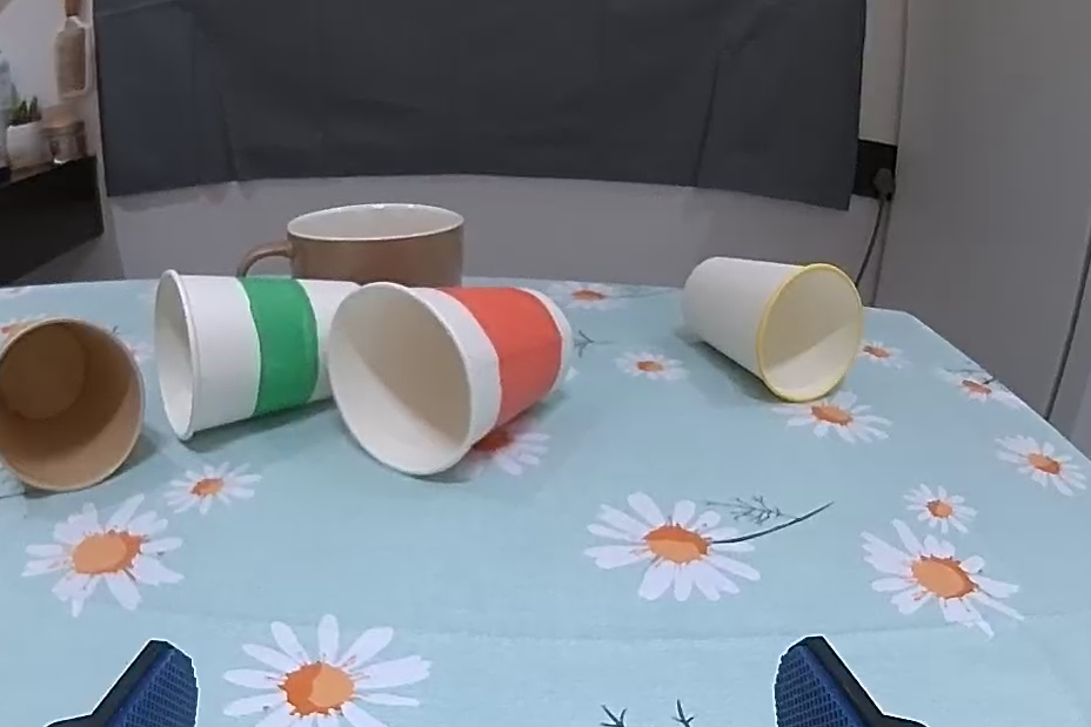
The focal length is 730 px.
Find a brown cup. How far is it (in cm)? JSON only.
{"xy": [357, 243], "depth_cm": 34.7}
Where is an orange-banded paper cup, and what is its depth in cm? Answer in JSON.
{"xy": [429, 370], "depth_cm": 27.9}
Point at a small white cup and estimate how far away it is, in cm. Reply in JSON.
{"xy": [788, 322], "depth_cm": 34.5}
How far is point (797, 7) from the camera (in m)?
0.819
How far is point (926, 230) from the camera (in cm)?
84.0
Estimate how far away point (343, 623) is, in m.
0.209
